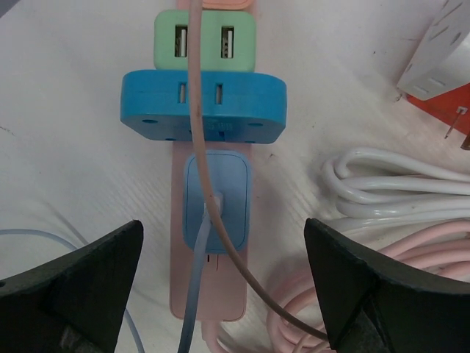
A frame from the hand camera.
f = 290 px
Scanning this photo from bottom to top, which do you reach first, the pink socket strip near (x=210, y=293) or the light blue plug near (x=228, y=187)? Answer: the pink socket strip
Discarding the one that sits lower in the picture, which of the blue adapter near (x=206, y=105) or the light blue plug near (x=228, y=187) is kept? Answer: the blue adapter
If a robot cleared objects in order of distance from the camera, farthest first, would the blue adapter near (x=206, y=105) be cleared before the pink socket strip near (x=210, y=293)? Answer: no
